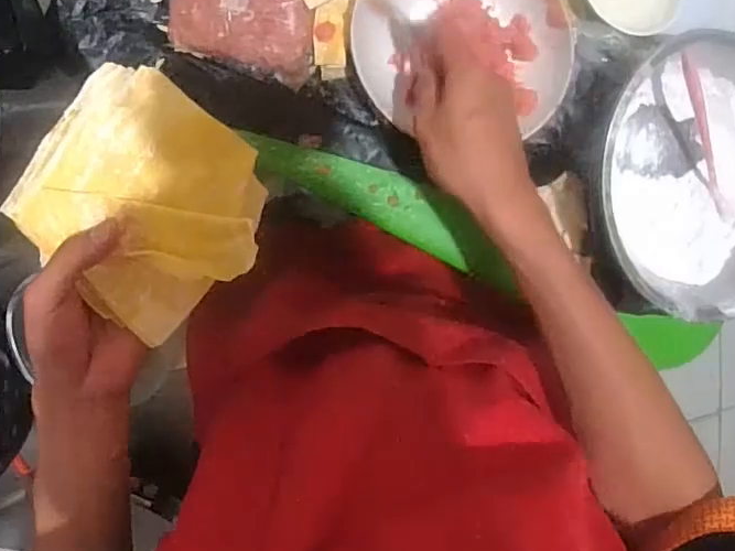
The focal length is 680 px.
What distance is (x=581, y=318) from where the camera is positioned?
388mm

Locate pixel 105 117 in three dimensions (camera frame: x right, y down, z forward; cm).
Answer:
(-14.4, -9.1, 35.3)

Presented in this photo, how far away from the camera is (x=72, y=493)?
362 mm

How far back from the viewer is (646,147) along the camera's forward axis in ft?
1.819

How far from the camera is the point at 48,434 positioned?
35.9 cm

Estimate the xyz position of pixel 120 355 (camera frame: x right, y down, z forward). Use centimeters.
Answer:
(-14.1, 4.6, 36.9)

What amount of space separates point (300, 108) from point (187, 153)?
213 millimetres

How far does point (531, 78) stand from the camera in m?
0.526

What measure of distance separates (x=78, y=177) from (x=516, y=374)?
0.989ft

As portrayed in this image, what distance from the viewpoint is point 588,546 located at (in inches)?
11.65

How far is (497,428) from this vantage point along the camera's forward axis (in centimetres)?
37.4

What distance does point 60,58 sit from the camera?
1.645ft

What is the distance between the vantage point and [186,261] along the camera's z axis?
34.7cm

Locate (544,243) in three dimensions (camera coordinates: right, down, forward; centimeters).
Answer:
(10.7, -2.0, 40.0)

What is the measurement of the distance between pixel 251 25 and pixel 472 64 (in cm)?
19.8
